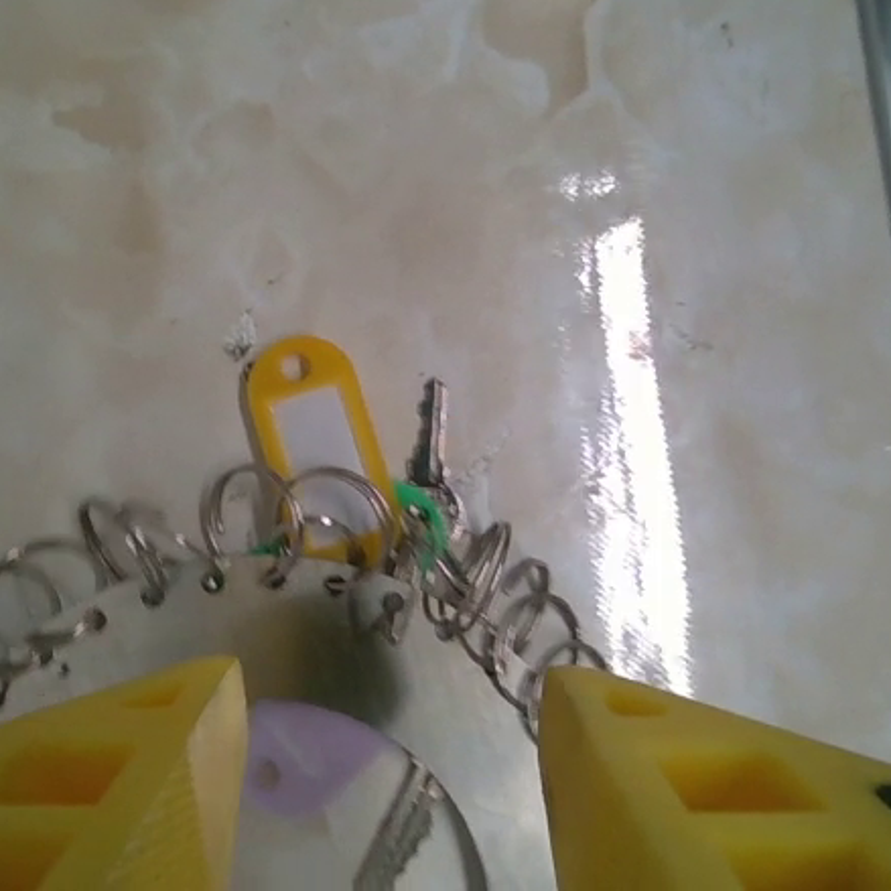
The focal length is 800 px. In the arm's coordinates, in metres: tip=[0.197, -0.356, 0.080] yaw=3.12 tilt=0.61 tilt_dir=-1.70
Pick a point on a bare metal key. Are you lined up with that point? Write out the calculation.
Bare metal key: at (429, 435)
Spot straight below the gripper: (369, 633)
Offset right in the image ≈ 0.012 m
Offset up in the image ≈ 0.039 m
Image right, in the arm's axes = (cos(yaw), sin(yaw)) = (cos(3.12), sin(3.12)) = (-1.000, 0.022)
Image up, in the arm's axes = (-sin(yaw), cos(yaw)) = (-0.022, -1.000)
Move = offset right × image right + offset up × image up = 0.012 × (-1.000, 0.022) + 0.039 × (-0.022, -1.000) = (-0.013, -0.039) m
Target = tip + move = (0.197, -0.356) + (-0.013, -0.039) = (0.184, -0.395) m
Distance to move = √((-0.013)² + (-0.039)²) = 0.041 m
Lined up (within 0.02 m)? 0.041 ≥ 0.02, so no
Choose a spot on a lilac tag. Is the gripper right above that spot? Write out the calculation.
Lilac tag: at (297, 760)
Spot straight below the gripper: (369, 633)
Offset right in the image ≈ -0.013 m
Offset up in the image ≈ -0.024 m
Image right, in the arm's axes = (cos(yaw), sin(yaw)) = (cos(3.12), sin(3.12)) = (-1.000, 0.022)
Image up, in the arm's axes = (-sin(yaw), cos(yaw)) = (-0.022, -1.000)
Move = offset right × image right + offset up × image up = -0.013 × (-1.000, 0.022) + (-0.024) × (-0.022, -1.000) = (0.014, 0.024) m
Target = tip + move = (0.197, -0.356) + (0.014, 0.024) = (0.211, -0.332) m
Distance to move = √(0.014² + 0.024²) = 0.028 m
Lined up (within 0.02 m)? 0.028 ≥ 0.02, so no
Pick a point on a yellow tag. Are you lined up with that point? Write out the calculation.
Yellow tag: at (305, 394)
Spot straight below the gripper: (369, 633)
Offset right in the image ≈ -0.013 m
Offset up in the image ≈ 0.047 m
Image right, in the arm's axes = (cos(yaw), sin(yaw)) = (cos(3.12), sin(3.12)) = (-1.000, 0.022)
Image up, in the arm's axes = (-sin(yaw), cos(yaw)) = (-0.022, -1.000)
Move = offset right × image right + offset up × image up = -0.013 × (-1.000, 0.022) + 0.047 × (-0.022, -1.000) = (0.012, -0.047) m
Target = tip + move = (0.197, -0.356) + (0.012, -0.047) = (0.209, -0.403) m
Distance to move = √(0.012² + (-0.047)²) = 0.049 m
Lined up (within 0.02 m)? 0.049 ≥ 0.02, so no
